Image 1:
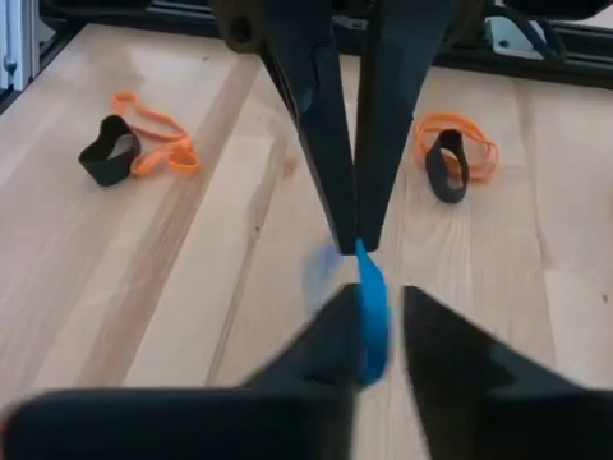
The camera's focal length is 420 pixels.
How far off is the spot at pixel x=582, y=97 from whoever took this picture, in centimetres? 35.7 cm
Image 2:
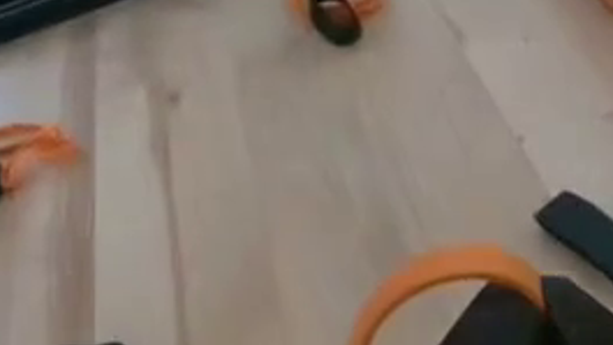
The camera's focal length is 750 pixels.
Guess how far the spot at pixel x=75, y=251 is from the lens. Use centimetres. 44.6 cm
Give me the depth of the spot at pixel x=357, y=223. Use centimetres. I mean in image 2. 38.7 cm
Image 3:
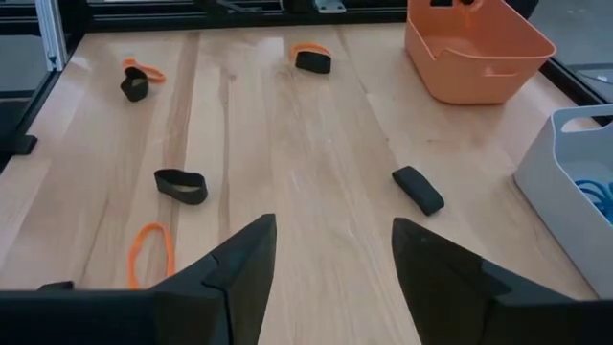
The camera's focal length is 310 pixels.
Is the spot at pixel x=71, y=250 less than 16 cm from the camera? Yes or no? No
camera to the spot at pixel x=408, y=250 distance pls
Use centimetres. 9.1 cm
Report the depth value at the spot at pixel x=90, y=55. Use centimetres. 46.8 cm
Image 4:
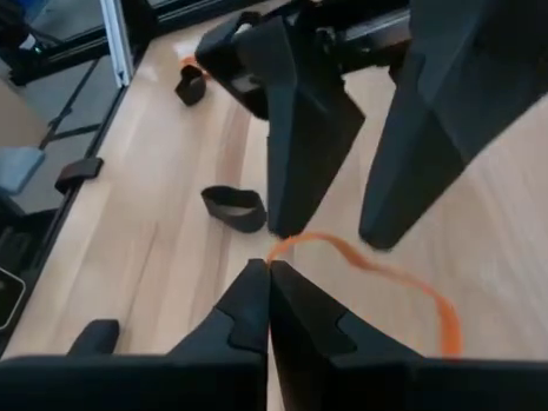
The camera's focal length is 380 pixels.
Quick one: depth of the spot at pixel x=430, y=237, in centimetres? 23.5 cm
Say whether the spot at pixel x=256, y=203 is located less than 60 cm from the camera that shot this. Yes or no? Yes
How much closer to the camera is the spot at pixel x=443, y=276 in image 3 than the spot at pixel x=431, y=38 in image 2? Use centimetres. 39.7 cm
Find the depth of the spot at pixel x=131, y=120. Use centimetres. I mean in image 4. 43.1 cm
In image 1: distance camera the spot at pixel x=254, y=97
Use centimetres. 35.9 cm
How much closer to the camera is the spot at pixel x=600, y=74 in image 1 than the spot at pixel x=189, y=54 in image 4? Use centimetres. 12.6 cm
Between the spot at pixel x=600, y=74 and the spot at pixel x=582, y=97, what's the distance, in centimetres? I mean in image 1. 2.9 cm
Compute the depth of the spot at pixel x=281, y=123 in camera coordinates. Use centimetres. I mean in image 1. 34.0 cm
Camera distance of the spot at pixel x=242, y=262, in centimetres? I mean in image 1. 26.6 cm
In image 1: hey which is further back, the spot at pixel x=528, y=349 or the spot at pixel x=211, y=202 The spot at pixel x=211, y=202
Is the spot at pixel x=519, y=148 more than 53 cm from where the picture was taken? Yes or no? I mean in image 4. No
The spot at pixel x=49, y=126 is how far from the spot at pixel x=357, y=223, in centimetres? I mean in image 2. 23.5 cm
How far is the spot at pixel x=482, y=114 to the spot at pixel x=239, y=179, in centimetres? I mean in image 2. 14.1 cm
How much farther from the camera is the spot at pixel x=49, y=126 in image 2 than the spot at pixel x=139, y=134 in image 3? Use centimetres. 15.8 cm
